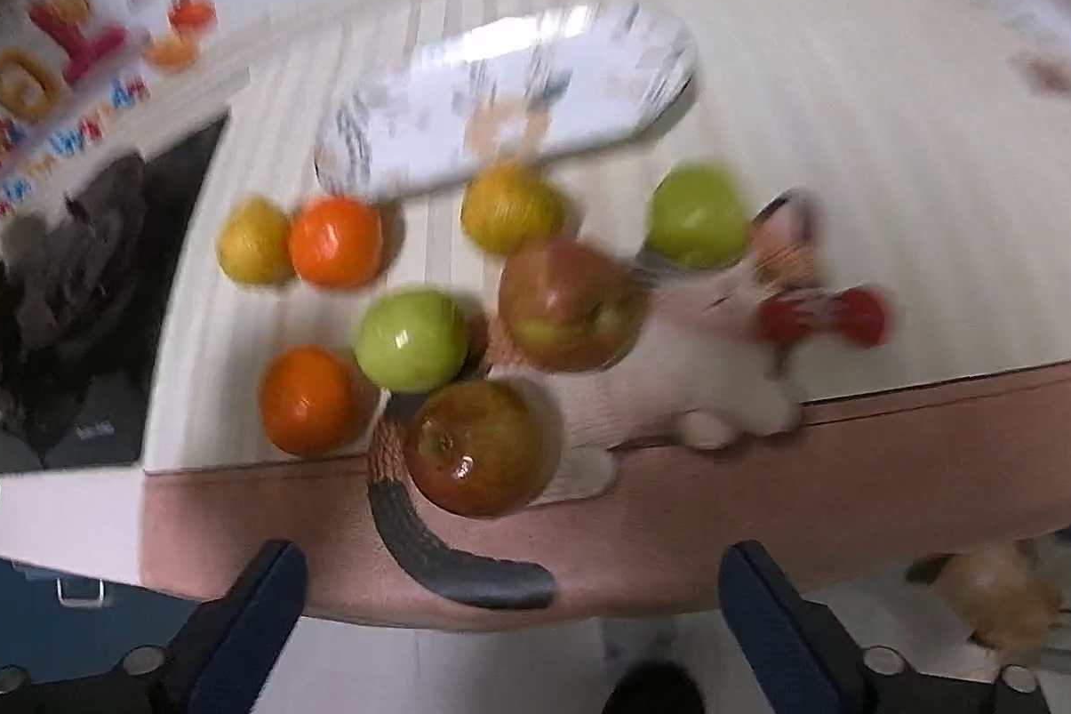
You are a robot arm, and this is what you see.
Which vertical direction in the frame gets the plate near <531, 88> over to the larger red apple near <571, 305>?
down
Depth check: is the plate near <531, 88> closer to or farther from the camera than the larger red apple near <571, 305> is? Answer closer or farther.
farther
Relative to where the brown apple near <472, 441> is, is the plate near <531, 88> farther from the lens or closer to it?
farther
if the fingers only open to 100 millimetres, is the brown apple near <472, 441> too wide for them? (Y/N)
N
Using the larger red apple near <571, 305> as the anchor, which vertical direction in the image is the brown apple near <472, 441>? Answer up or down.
down
